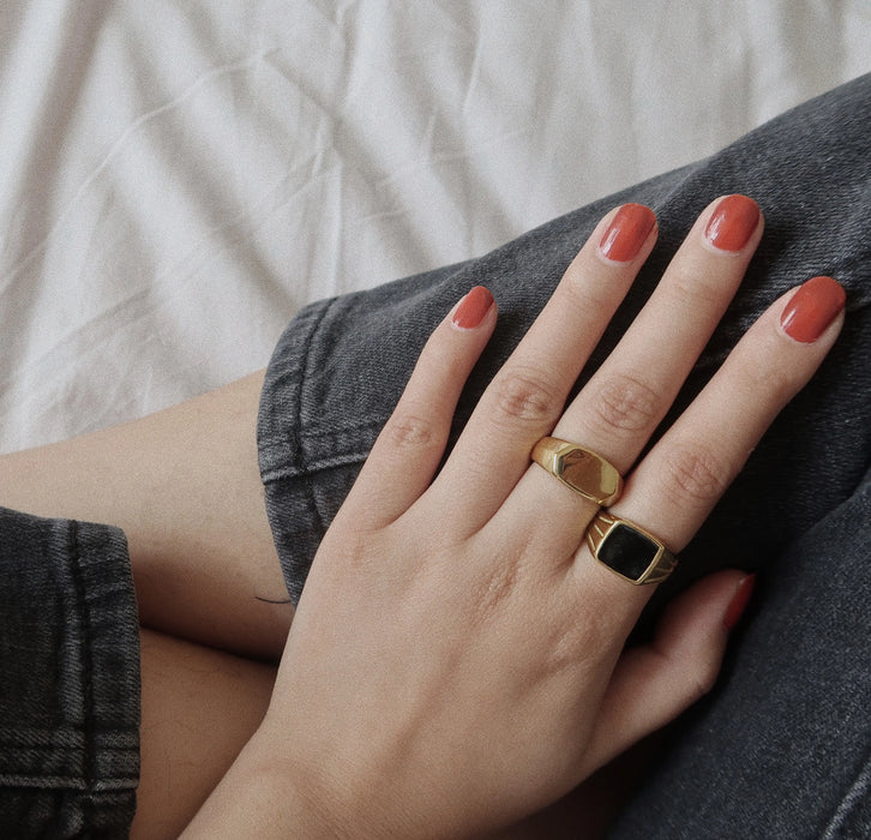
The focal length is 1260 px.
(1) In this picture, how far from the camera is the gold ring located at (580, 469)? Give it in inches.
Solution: About 10.8 inches.
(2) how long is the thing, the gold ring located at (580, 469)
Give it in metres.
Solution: 0.021 metres end to end.
